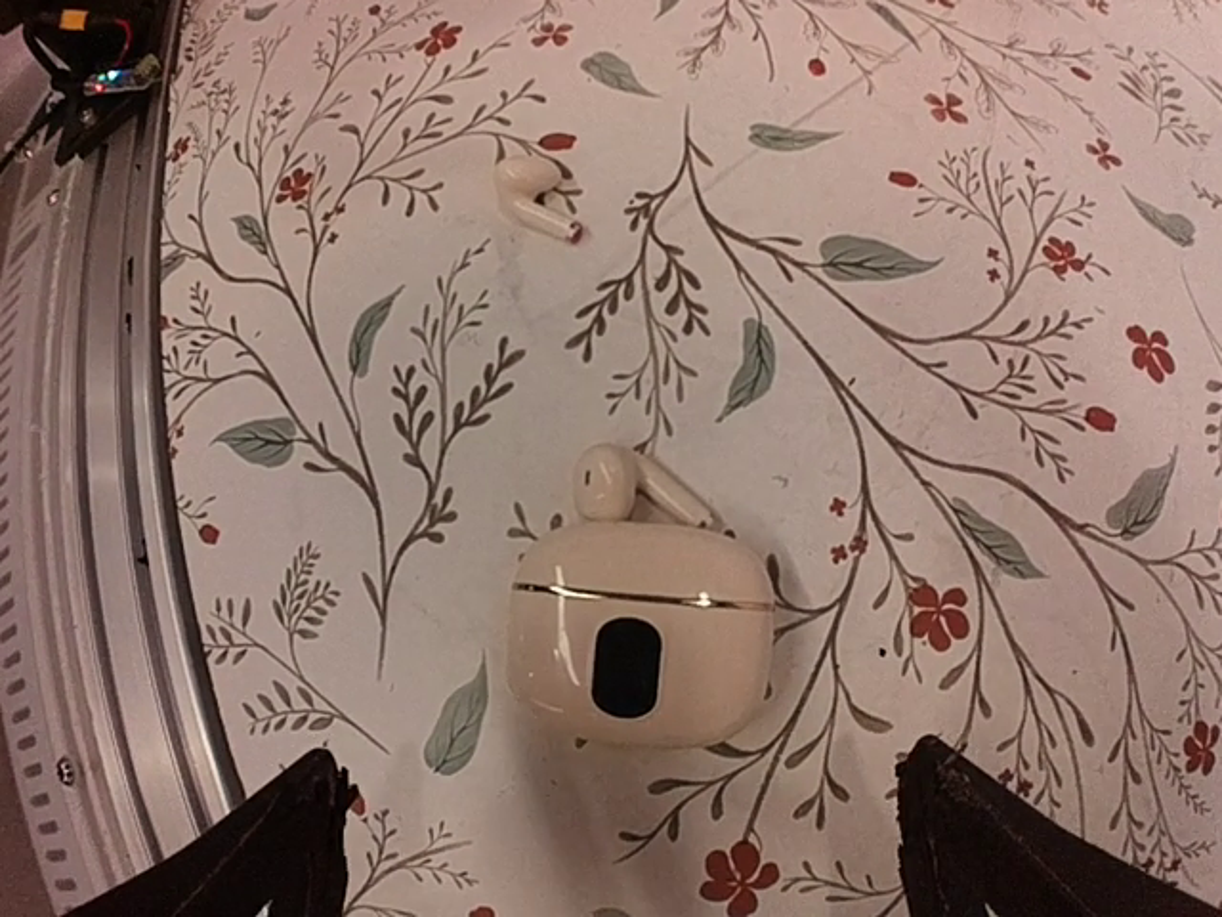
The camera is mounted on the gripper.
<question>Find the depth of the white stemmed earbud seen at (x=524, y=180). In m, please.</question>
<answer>0.163 m</answer>
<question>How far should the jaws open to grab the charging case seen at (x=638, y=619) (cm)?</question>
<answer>5.1 cm</answer>
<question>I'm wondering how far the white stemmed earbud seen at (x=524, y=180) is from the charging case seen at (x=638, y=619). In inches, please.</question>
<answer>4.6 in</answer>
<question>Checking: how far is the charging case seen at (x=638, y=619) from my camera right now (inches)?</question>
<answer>4.6 in</answer>
